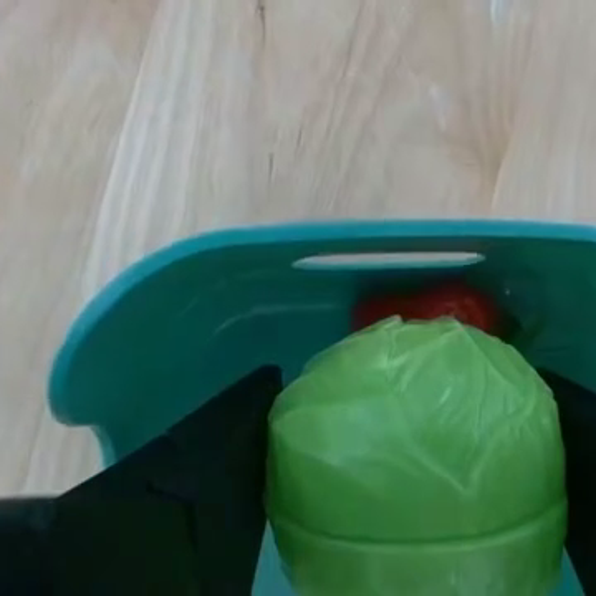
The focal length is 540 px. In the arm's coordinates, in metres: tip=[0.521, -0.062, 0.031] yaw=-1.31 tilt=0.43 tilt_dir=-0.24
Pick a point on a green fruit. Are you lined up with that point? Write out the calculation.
Green fruit: pixel (414, 451)
Spot straight below the gripper: (411, 396)
Error right in the picture ≈ -0.012 m
Error up in the picture ≈ -0.001 m
Picture right, in the arm's axes = (cos(yaw), sin(yaw)) = (cos(-1.31), sin(-1.31)) = (0.258, -0.966)
Picture up, in the arm's axes = (-sin(yaw), cos(yaw)) = (0.966, 0.258)
Move = error right × picture right + error up × picture up = -0.012 × (0.258, -0.966) + (-0.001) × (0.966, 0.258) = (-0.004, 0.011) m
New position = tip + move = (0.521, -0.062) + (-0.004, 0.011) = (0.517, -0.051) m
Distance to move = √((-0.004)² + 0.011²) = 0.012 m
Lined up (within 0.02 m)? 0.012 < 0.02, so yes
